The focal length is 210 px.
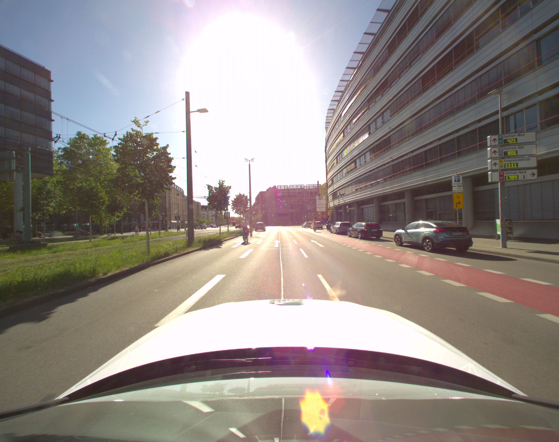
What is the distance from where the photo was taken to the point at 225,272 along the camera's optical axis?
21.2ft

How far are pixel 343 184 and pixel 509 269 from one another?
3249 cm

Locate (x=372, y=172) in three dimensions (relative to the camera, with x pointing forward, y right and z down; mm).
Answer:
(26896, 11400, -6045)

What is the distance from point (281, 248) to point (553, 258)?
423 inches

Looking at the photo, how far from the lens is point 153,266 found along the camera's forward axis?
297 inches

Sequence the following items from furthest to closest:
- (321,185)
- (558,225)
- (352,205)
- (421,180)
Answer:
(321,185) > (352,205) > (421,180) > (558,225)

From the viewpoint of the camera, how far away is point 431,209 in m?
19.4

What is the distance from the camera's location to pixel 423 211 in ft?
67.1

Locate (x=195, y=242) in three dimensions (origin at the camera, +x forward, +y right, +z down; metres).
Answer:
(13.22, -5.53, 1.41)

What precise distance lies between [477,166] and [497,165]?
523 cm

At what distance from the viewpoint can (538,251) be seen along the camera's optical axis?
852cm

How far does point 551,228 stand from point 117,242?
104 ft

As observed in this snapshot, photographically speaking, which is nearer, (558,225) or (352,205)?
(558,225)

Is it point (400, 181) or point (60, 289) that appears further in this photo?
point (400, 181)

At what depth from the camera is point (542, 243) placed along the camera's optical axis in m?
10.4

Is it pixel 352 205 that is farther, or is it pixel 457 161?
pixel 352 205

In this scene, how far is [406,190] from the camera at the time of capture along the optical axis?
70.1 ft

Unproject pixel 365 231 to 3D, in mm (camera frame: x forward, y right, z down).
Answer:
(17385, 6791, 921)

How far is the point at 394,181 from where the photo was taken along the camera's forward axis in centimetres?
2238

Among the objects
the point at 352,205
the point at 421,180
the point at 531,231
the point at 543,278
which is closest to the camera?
the point at 543,278

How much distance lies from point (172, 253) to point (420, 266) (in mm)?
9844

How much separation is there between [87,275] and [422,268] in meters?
9.70

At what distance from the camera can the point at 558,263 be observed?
23.0ft
